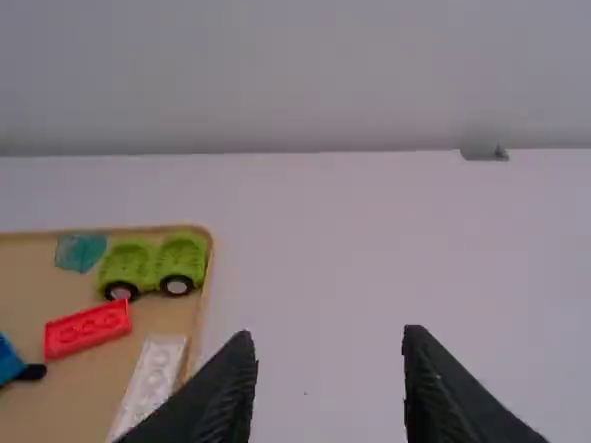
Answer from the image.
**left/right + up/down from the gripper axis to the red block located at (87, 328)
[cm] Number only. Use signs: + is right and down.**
-20.0, 15.9

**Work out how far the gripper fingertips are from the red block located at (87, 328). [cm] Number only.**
30.9

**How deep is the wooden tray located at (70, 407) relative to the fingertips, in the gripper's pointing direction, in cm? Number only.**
11.8

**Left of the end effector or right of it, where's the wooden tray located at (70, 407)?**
left

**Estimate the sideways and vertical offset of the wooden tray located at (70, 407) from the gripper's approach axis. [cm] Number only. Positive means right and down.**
-18.8, 18.2

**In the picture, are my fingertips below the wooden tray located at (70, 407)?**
no

